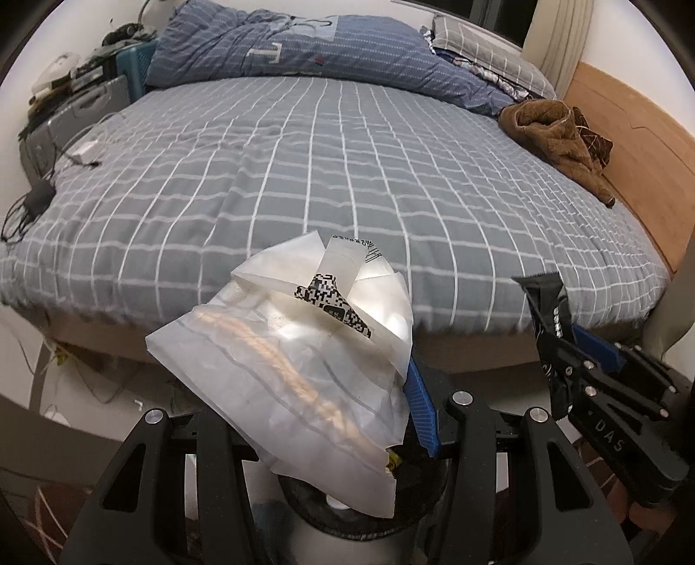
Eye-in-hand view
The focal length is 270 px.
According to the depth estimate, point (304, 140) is 360 millimeters from the camera.
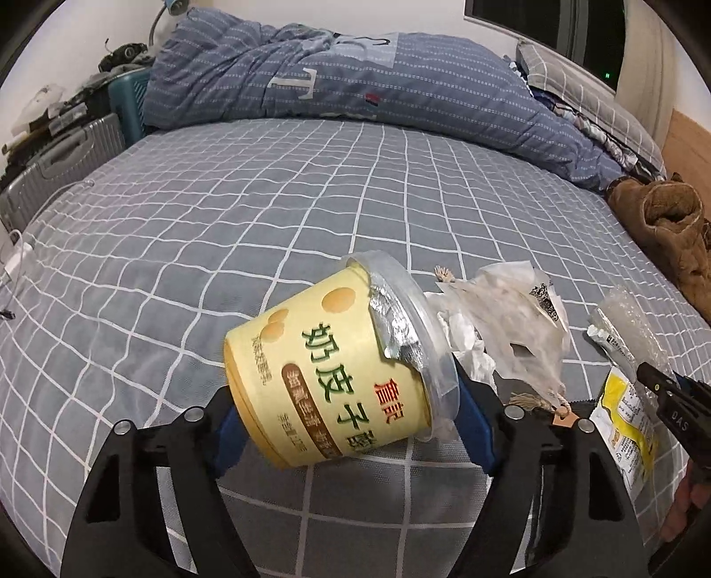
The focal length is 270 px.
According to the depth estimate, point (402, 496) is 107 millimeters from the camera.
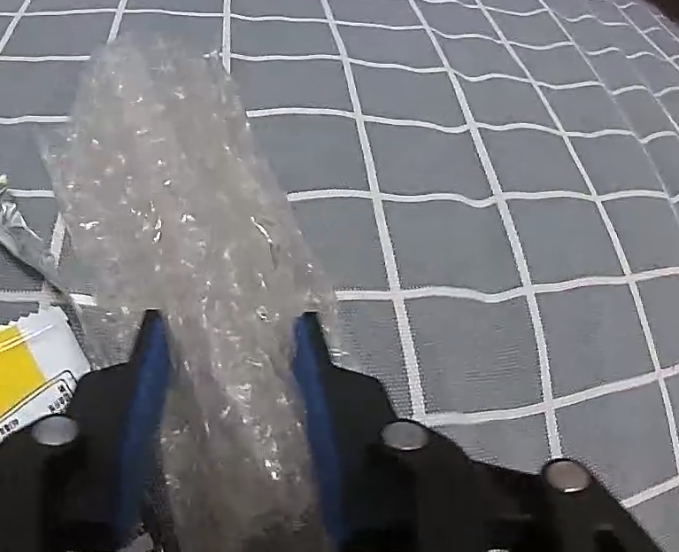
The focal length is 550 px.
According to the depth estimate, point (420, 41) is 246 millimeters from the camera.
